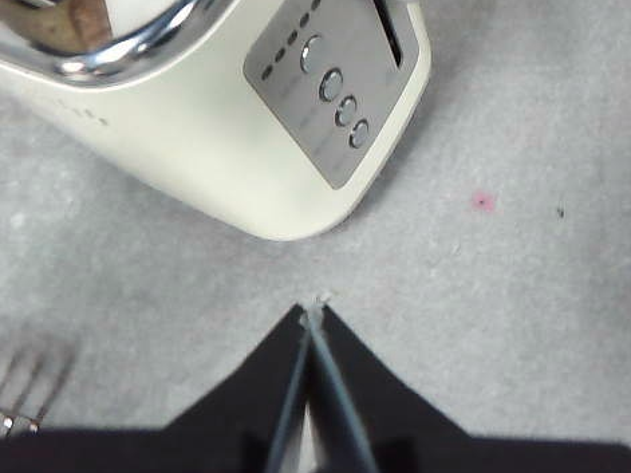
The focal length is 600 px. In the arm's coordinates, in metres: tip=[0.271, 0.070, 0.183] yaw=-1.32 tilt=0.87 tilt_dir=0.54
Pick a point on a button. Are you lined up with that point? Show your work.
Button: at (332, 81)
Spot straight below the gripper: (438, 411)
Gap right in the picture ≈ -0.016 m
Gap up in the picture ≈ 0.110 m
Picture right, in the arm's axes = (cos(yaw), sin(yaw)) = (cos(-1.32), sin(-1.32)) = (0.248, -0.969)
Picture up, in the arm's axes = (-sin(yaw), cos(yaw)) = (0.969, 0.248)
Move = gap right · picture right + gap up · picture up = -0.016 · (0.248, -0.969) + 0.110 · (0.969, 0.248) = (0.103, 0.043) m
New position = tip + move = (0.271, 0.070) + (0.103, 0.043) = (0.374, 0.113) m
Length of the move = √(0.103² + 0.043²) = 0.112 m
Lined up (within 0.02 m)? 0.112 ≥ 0.02, so no
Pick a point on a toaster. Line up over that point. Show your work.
Toaster: at (223, 34)
Spot straight below the gripper: (438, 411)
Gap right in the picture ≈ -0.033 m
Gap up in the picture ≈ 0.090 m
Picture right, in the arm's axes = (cos(yaw), sin(yaw)) = (cos(-1.32), sin(-1.32)) = (0.248, -0.969)
Picture up, in the arm's axes = (-sin(yaw), cos(yaw)) = (0.969, 0.248)
Move = gap right · picture right + gap up · picture up = -0.033 · (0.248, -0.969) + 0.090 · (0.969, 0.248) = (0.079, 0.054) m
New position = tip + move = (0.271, 0.070) + (0.079, 0.054) = (0.350, 0.124) m
Length of the move = √(0.079² + 0.054²) = 0.096 m
Lined up already (within 0.02 m)? 0.096 ≥ 0.02, so no
